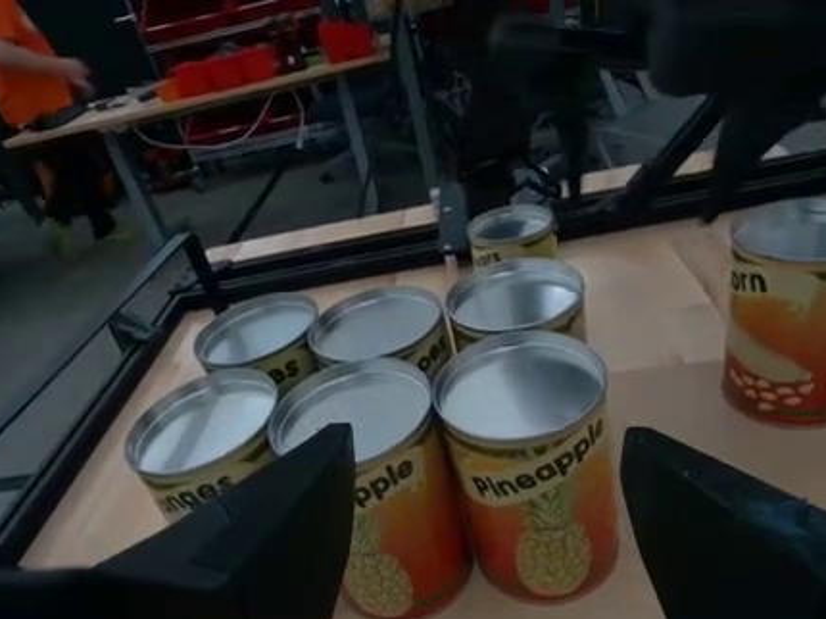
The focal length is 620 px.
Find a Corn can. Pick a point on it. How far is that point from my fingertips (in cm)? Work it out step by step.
Where the fingertips would meet: pixel (503, 461), depth ≈ 11.0 cm
Corn can: pixel (805, 306), depth ≈ 28.3 cm
Ahead = object depth − fingertip depth = 28.3 − 11.0 = 17.3 cm
Right of the fingertips ≈ 15.5 cm
Down from the fingertips ≈ -4.0 cm
Total distance = √(ahead² + right² + down²) = √(17.3² + 15.5² + (-4.0)²) = 23.6 cm
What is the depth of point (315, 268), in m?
0.69
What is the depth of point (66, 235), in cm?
400.2
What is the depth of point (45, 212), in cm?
374.4
